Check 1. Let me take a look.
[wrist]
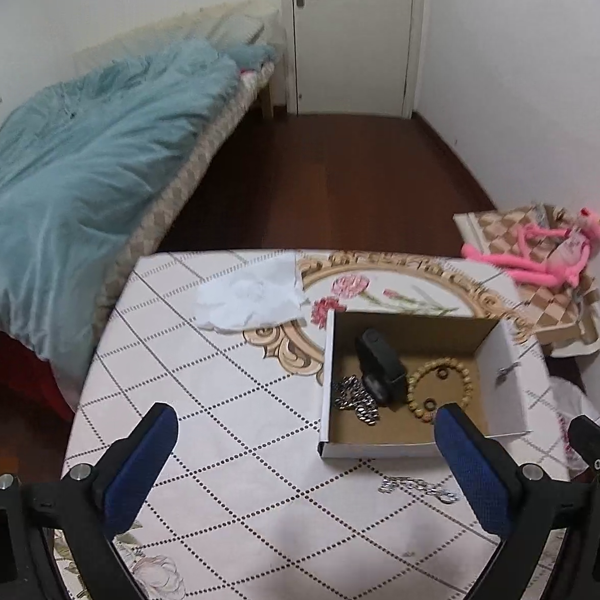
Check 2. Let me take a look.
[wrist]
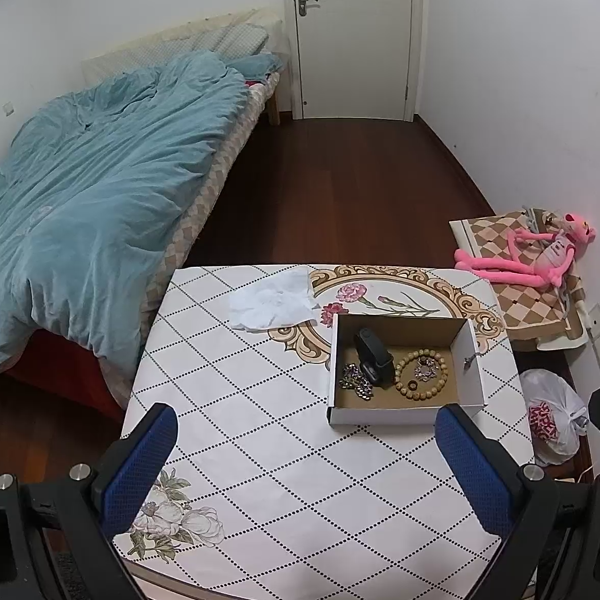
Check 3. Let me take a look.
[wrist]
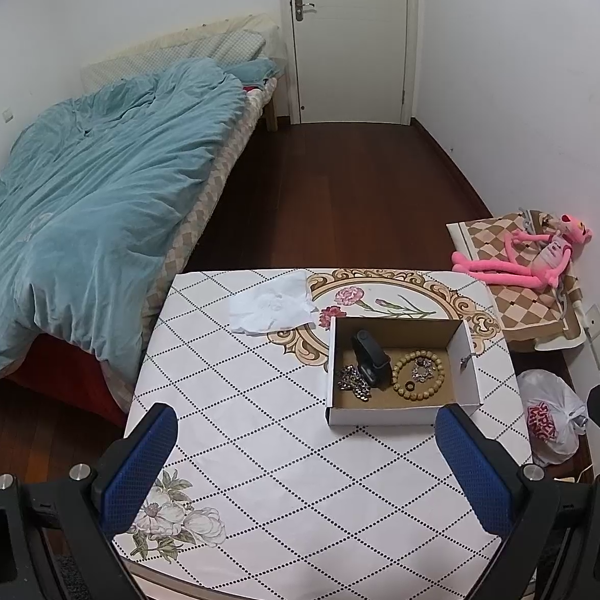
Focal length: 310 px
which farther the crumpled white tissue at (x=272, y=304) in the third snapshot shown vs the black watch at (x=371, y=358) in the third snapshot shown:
the crumpled white tissue
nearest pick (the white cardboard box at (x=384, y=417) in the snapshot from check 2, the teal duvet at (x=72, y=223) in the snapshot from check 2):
the white cardboard box
